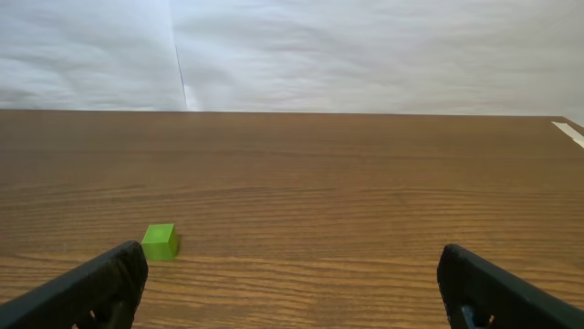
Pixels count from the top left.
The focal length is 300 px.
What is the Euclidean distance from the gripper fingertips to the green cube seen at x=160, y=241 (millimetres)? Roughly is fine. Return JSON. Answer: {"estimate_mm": 241}
